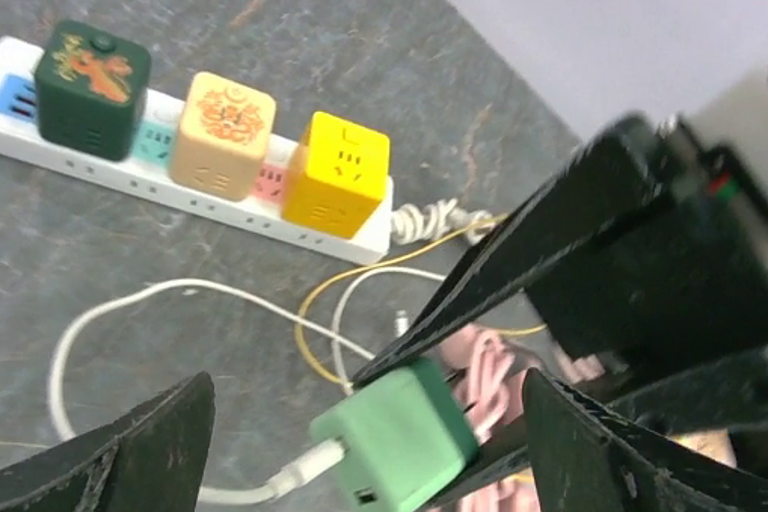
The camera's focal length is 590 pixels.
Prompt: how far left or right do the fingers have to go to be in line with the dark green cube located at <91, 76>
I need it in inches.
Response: 6.5 to the left

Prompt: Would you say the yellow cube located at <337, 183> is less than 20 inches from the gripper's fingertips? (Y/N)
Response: Y

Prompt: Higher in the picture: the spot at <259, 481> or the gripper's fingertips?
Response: the gripper's fingertips

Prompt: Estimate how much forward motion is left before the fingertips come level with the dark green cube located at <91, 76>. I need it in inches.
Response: 9.7

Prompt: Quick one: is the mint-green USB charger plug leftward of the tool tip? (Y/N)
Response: N

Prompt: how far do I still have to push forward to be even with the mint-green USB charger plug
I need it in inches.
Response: 0.3

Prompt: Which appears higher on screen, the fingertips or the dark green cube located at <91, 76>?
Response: the dark green cube located at <91, 76>

